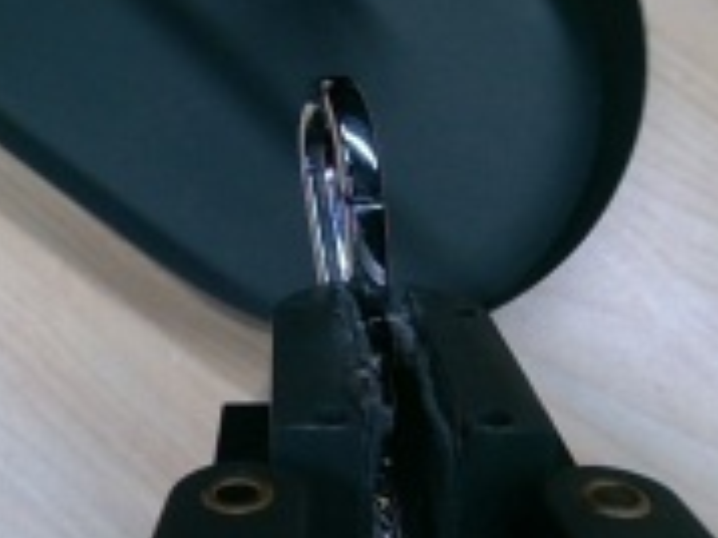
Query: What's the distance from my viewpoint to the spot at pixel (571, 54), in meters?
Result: Estimated at 0.272 meters.
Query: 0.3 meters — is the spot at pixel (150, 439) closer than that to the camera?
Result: yep
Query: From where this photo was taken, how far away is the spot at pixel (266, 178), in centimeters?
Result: About 25.7 centimeters from the camera.
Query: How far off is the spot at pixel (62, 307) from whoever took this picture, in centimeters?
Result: The depth is 24.5 centimeters.
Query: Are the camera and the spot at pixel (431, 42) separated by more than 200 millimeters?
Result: yep
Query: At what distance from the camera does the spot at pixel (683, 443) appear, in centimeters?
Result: I'd estimate 25.8 centimeters.
